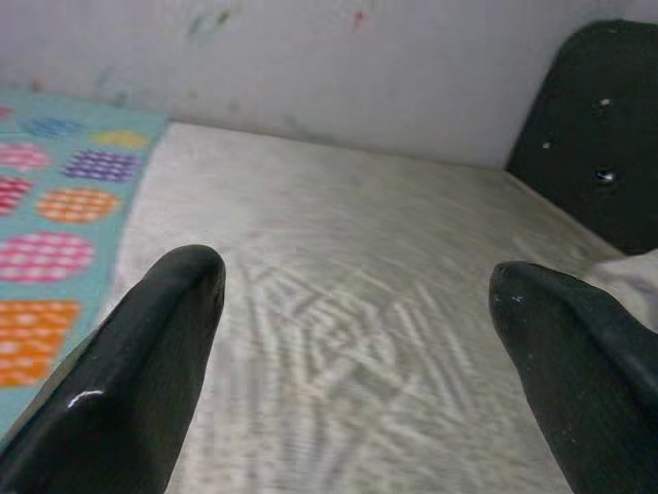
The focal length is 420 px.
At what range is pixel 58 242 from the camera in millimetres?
646

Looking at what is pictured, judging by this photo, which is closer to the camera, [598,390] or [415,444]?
[598,390]

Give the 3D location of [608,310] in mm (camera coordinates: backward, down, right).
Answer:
(-70, 11, 46)

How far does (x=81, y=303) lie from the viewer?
0.554m

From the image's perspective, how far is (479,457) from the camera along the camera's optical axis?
0.492 m

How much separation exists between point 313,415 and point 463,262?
21.08 inches

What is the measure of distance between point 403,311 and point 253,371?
0.937ft

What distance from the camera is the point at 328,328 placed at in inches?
24.47

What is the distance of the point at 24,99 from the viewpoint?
3.471ft

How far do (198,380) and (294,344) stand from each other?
0.504 meters

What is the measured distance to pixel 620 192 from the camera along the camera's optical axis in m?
1.167

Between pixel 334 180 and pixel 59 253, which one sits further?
pixel 334 180

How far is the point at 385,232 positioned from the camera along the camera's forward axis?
3.065 feet

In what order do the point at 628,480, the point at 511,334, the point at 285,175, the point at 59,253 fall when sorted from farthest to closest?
the point at 285,175, the point at 59,253, the point at 511,334, the point at 628,480

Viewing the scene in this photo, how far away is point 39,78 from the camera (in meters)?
1.114

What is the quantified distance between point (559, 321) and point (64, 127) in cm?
117.6

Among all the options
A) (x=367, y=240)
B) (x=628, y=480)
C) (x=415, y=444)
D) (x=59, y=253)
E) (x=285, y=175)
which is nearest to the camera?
(x=628, y=480)

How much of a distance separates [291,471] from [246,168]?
782 mm

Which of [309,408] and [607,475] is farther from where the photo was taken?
[309,408]

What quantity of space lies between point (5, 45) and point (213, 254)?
1362mm

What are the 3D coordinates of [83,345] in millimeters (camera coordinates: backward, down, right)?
(-65, 15, -39)

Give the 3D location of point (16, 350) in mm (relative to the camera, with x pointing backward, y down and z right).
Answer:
(-473, 119, -364)

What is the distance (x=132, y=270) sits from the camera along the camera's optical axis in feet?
2.075
